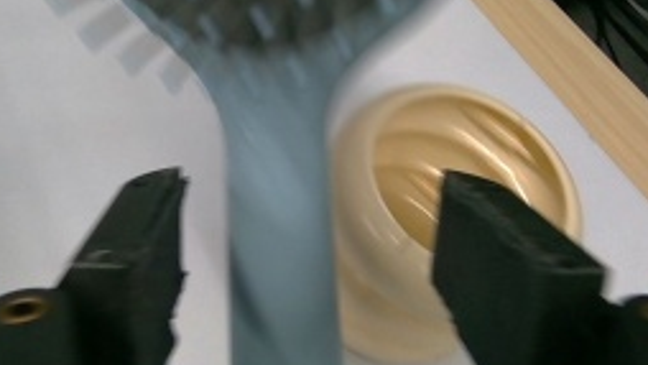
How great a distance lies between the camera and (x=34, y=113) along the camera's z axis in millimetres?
291

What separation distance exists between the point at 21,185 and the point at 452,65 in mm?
280

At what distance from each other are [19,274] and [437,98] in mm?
208

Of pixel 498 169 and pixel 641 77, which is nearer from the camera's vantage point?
pixel 498 169

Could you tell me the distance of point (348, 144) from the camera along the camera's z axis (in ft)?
0.711

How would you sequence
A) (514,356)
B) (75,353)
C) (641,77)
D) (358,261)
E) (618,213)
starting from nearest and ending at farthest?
(75,353) → (514,356) → (358,261) → (618,213) → (641,77)

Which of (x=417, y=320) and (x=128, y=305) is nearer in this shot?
(x=128, y=305)

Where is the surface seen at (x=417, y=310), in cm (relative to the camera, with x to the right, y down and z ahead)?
(3.3, 4.7, 21.2)

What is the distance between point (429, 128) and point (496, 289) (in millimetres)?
173

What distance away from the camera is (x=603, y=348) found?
0.258 feet

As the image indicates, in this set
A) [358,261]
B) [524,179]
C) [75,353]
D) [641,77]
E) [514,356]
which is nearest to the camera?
[75,353]

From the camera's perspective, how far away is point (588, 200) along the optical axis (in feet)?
1.171

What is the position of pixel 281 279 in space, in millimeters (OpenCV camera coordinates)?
(-10, 22, 125)

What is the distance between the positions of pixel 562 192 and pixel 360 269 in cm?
8.6

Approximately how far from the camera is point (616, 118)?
0.425 meters

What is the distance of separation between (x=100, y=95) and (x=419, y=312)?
21.4 cm

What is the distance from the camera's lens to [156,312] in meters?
0.078

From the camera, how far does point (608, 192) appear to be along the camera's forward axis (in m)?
0.364

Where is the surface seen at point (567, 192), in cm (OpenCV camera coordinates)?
(9.3, 0.4, 22.8)

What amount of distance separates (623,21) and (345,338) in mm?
1641

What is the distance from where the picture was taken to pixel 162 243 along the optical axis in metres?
0.079

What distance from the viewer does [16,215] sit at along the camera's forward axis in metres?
0.262

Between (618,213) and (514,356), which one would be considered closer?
(514,356)
